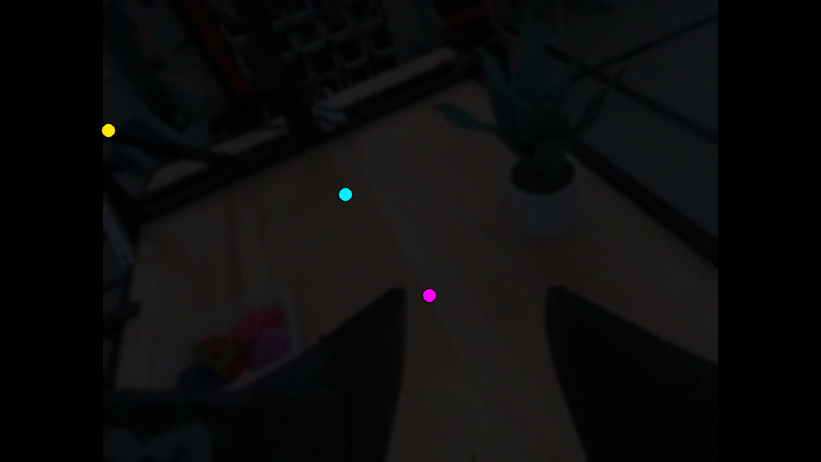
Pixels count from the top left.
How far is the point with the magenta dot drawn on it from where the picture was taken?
526 millimeters
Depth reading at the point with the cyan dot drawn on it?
712 millimeters
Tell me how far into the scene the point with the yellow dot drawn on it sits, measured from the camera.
695 millimeters
